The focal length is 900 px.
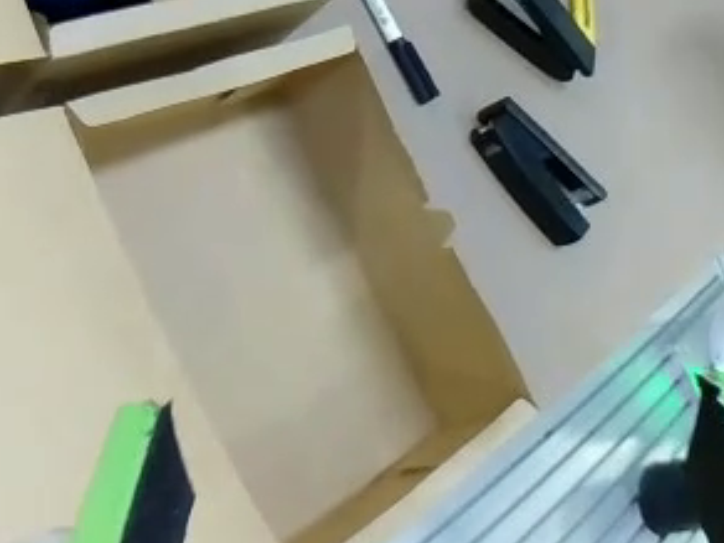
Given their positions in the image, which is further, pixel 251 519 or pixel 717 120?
pixel 717 120

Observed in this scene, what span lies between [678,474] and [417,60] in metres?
0.51

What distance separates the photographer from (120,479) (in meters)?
0.12

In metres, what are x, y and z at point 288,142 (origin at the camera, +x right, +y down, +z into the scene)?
(-0.045, -0.078, 0.545)

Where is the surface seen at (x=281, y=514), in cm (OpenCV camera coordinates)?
(-4.4, 13.3, 48.0)

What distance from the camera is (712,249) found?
0.82 metres

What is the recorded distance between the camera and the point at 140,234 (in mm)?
470

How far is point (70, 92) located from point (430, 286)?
229 millimetres

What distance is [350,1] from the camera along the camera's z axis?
2.012 ft

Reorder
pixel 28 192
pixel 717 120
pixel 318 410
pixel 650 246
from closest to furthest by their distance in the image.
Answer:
1. pixel 28 192
2. pixel 318 410
3. pixel 650 246
4. pixel 717 120

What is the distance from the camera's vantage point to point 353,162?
1.719ft

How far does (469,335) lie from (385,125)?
0.13 m

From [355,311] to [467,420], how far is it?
95 mm

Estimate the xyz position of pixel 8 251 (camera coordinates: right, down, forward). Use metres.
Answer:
(-0.137, -0.006, 0.332)

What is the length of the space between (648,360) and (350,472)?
527 mm

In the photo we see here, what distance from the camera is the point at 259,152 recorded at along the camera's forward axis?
1.744 feet

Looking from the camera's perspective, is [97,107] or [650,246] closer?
[97,107]

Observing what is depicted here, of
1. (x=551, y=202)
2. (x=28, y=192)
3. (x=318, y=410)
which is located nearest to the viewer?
(x=28, y=192)

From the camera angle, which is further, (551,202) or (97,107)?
(551,202)

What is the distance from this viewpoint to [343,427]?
1.719 feet

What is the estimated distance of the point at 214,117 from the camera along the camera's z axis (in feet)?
1.70

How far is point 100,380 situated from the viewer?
1.123 feet

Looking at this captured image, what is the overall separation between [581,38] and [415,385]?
1.100ft
